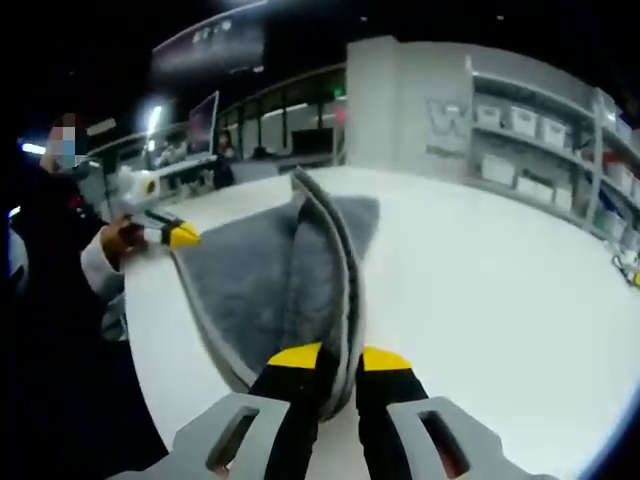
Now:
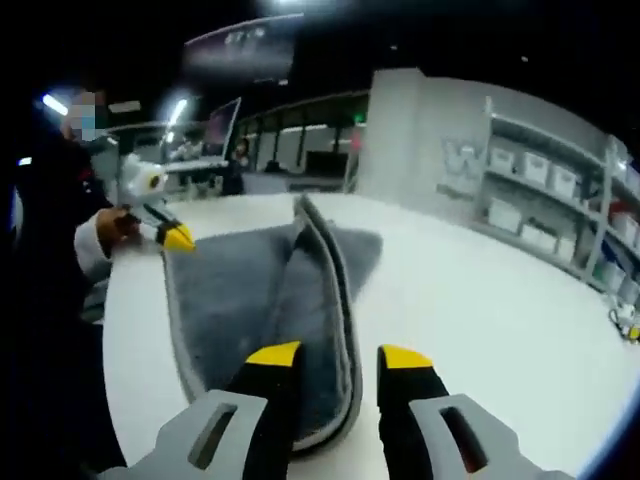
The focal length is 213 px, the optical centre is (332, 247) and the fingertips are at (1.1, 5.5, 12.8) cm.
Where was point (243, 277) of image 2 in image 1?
[254, 258]
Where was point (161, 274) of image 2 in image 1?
[174, 271]
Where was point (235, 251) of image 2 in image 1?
[240, 236]
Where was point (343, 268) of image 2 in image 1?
[346, 233]
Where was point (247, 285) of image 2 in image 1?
[259, 264]
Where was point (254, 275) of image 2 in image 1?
[262, 253]
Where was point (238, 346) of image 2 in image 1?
[262, 318]
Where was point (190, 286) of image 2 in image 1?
[205, 275]
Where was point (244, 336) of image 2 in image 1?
[266, 309]
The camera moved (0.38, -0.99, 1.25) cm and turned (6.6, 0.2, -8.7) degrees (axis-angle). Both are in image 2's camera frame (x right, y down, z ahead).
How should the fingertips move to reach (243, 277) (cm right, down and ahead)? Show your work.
Match in image 1: (254, 258)
Lens distortion: small
With the camera's turn undone = (254, 258) rotated by (-6.6, -0.2, 8.7) degrees = (250, 271)
Parallax in x = 250 − 243 = 7 px, too small to triangulate
Estimated depth ≈ 24.2 cm
Right of the camera ≈ -10.8 cm
Down from the camera ≈ 3.6 cm
Offset = (right, down, depth) − fingertips = (-10.8, 3.6, 24.2) − (1.1, 5.5, 12.8) = (-11.9, -1.9, 11.4) cm
Between the fingers? no
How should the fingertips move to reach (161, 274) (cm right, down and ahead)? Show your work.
Match in image 1: (174, 271)
Lens distortion: too large to triangulate
Estimated depth ≈ 21.5 cm
Right of the camera ≈ -22.9 cm
Down from the camera ≈ 3.6 cm
Offset = (right, down, depth) − fingertips = (-22.9, 3.6, 21.5) − (1.1, 5.5, 12.8) = (-24.0, -1.9, 8.7) cm
Between the fingers? no
